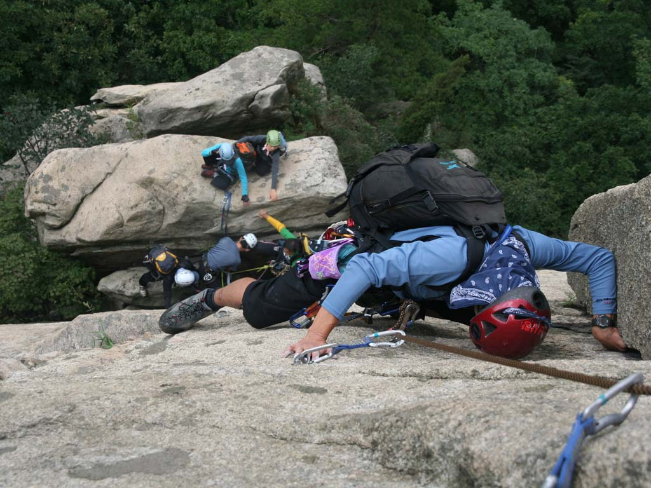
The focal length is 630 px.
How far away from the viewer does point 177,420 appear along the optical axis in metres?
2.29

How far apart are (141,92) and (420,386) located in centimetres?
1354

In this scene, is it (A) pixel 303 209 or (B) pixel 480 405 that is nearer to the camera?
(B) pixel 480 405

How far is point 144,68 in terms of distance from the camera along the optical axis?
16.8 m

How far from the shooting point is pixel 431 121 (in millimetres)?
13961

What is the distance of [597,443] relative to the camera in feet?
4.92

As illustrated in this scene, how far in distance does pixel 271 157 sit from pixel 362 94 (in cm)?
614

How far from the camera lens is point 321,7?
15.5 metres

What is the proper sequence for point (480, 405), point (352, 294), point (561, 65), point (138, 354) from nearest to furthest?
point (480, 405)
point (352, 294)
point (138, 354)
point (561, 65)

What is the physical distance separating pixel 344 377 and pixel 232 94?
9.39 m

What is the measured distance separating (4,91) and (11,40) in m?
1.26

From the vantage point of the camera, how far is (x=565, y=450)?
1.45 meters

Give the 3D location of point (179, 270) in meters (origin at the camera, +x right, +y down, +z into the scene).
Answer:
(-1.99, 0.36, 8.56)

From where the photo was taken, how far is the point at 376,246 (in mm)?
3309

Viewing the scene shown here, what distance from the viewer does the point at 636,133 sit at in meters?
12.7

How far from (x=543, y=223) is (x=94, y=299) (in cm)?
866

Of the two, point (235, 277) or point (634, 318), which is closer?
point (634, 318)

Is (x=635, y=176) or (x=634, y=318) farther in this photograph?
(x=635, y=176)

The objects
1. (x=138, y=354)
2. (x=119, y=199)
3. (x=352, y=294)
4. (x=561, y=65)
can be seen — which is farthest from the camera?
(x=561, y=65)

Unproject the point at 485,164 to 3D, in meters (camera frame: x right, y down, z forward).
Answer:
(3.59, -1.79, 14.07)

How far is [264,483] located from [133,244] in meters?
8.39

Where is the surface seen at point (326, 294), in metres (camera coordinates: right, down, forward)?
(0.01, 0.30, 3.66)

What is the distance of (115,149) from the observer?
977 centimetres
